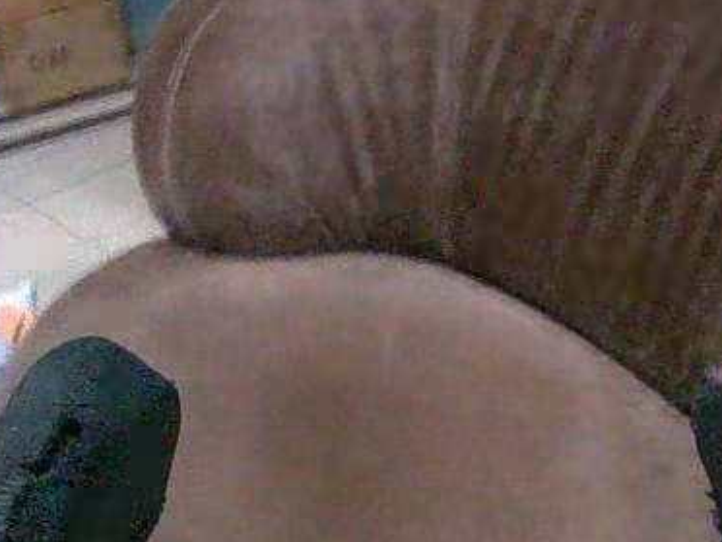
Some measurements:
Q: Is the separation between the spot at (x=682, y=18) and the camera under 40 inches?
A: yes
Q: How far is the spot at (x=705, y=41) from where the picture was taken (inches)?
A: 24.2 inches
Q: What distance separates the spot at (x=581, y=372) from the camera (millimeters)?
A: 670 millimeters
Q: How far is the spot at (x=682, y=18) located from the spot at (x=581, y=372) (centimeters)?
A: 29.7 centimeters
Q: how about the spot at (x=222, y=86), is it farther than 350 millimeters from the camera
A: yes
